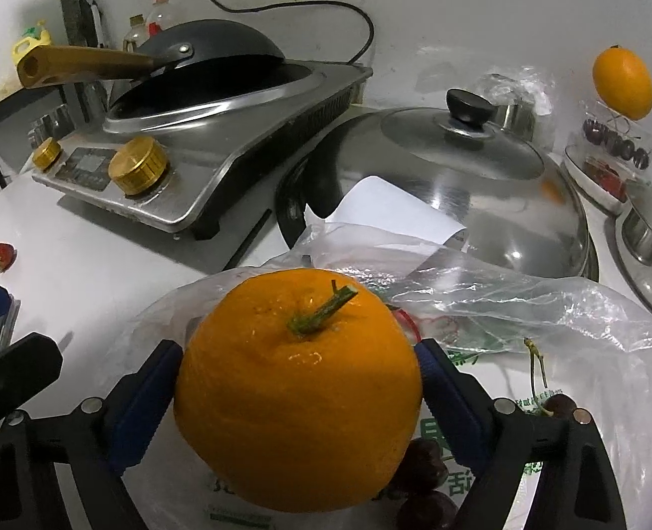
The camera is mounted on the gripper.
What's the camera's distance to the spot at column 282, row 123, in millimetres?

The spot at column 282, row 123 sits about 217 millimetres away.

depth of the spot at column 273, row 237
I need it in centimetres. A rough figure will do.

Depth: 24 centimetres.

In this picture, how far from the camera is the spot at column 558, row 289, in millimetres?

I'd estimate 113 millimetres.

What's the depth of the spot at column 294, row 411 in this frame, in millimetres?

It's 70 millimetres away.

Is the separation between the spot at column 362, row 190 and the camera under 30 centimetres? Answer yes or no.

Yes.

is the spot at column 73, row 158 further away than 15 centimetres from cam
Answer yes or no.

Yes.

